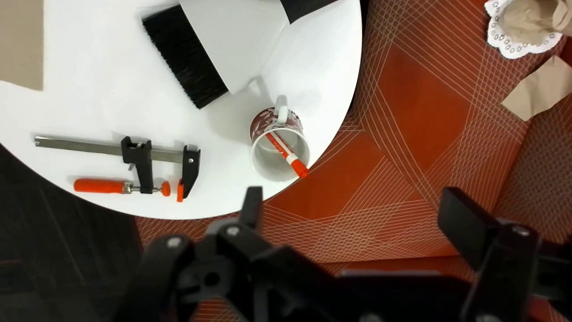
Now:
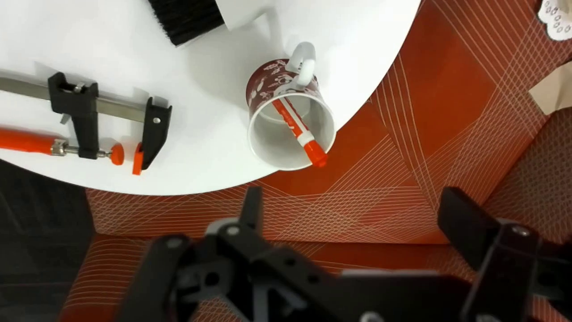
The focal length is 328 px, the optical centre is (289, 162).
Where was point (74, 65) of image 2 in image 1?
[136, 130]
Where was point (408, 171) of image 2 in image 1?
[410, 186]
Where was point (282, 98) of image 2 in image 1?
[272, 133]
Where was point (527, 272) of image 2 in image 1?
on the gripper
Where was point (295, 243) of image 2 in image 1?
[320, 265]
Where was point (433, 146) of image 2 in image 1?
[428, 161]
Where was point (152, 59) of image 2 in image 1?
[185, 119]
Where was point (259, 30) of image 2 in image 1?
[253, 91]
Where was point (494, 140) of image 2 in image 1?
[483, 149]
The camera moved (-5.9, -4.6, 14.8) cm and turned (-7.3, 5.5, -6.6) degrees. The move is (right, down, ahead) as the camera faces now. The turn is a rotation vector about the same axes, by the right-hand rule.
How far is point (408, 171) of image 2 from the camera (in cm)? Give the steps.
In image 1: (410, 186)
Lens distortion: small
With the camera's turn undone = (410, 186) rotated by (7.3, -5.5, 6.6) degrees = (374, 156)
Shift in x = 374 - 408 = -34 px
Pixels from centre = 374 - 289 = 85 px
Depth = (focal length * move right - pixels from centre * move ahead) / shift = (328 * (-5.9) - 85 * 14.8) / (-34) = (-1935.2 - 1258) / (-34) = -3193.2 / (-34) = 93.9 cm
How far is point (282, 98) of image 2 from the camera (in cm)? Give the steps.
In image 1: (272, 133)
Lens distortion: small
With the camera's turn undone = (272, 133) rotated by (7.3, -5.5, 6.6) degrees = (246, 86)
Shift in x = 246 - 282 = -36 px
Pixels from centre = 246 - 289 = -43 px
Depth = (focal length * move right - pixels from centre * move ahead) / shift = (328 * (-5.9) - (-43) * 14.8) / (-36) = (-1935.2 - (-636.4)) / (-36) = -1298.8 / (-36) = 36.1 cm
